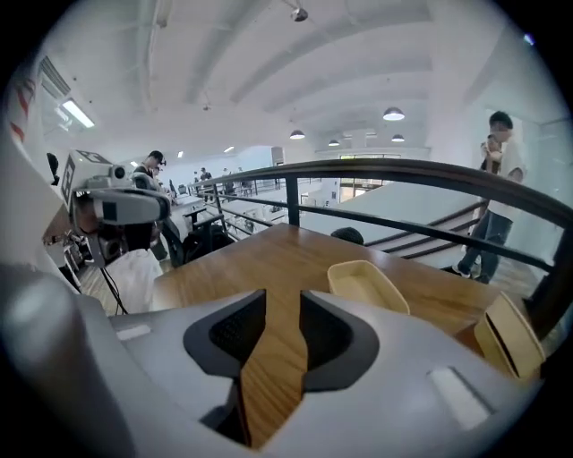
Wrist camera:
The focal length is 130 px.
- farthest of the container located at (366, 284) and point (374, 211): point (374, 211)
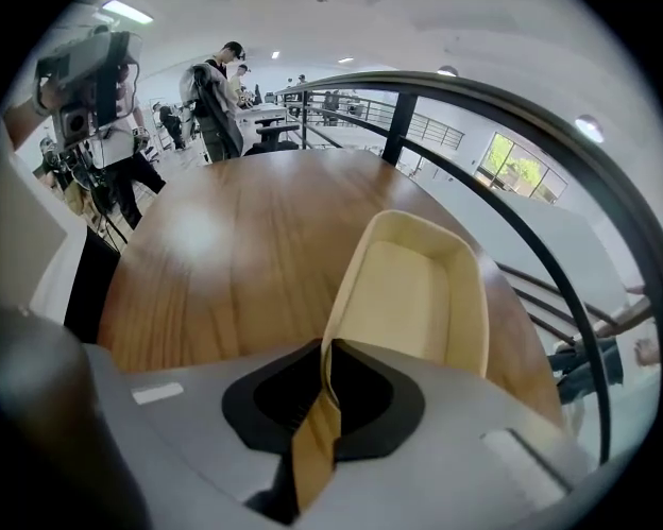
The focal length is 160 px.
- farthest of the container located at (418, 292) and point (361, 205): point (361, 205)
